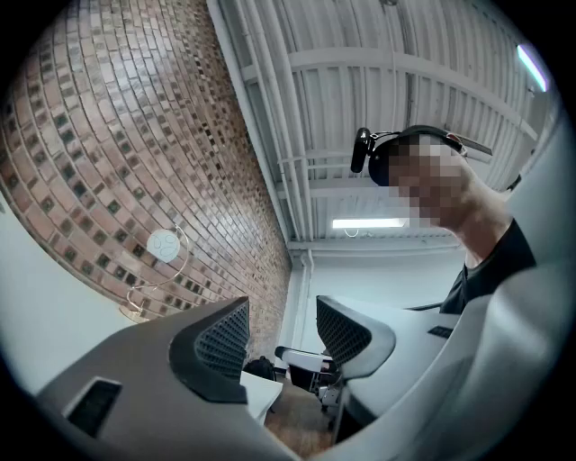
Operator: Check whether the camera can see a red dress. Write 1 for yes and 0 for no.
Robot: 0
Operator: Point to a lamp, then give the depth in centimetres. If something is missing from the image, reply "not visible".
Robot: (x=165, y=246), 39.9 centimetres
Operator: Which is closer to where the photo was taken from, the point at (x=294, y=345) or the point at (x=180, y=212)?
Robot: the point at (x=180, y=212)
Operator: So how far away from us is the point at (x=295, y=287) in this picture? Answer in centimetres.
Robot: around 299.6 centimetres
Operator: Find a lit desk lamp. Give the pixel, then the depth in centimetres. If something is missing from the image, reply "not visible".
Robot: not visible
